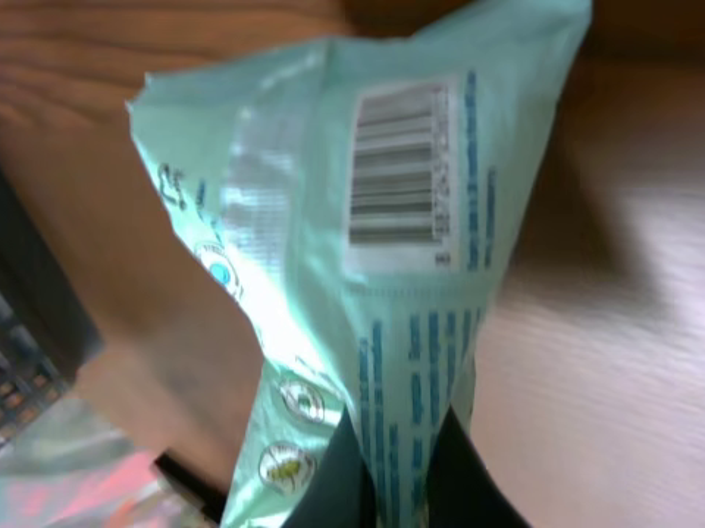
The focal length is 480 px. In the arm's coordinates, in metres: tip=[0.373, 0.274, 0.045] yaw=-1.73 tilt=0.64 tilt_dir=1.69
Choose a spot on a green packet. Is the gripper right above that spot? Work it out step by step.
Green packet: at (315, 206)
Spot straight below the gripper: (504, 297)
Error right in the picture ≈ -0.011 m
Error up in the picture ≈ 0.050 m
Picture right, in the arm's axes = (cos(yaw), sin(yaw)) = (cos(-1.73), sin(-1.73)) = (-0.159, -0.987)
Picture up, in the arm's axes = (-sin(yaw), cos(yaw)) = (0.987, -0.159)
Move = error right × picture right + error up × picture up = -0.011 × (-0.159, -0.987) + 0.050 × (0.987, -0.159) = (0.051, 0.003) m
Goal = tip + move = (0.373, 0.274) + (0.051, 0.003) = (0.424, 0.277) m
Length of the move = √(0.051² + 0.003²) = 0.051 m
Lined up (within 0.02 m)? 0.051 ≥ 0.02, so no
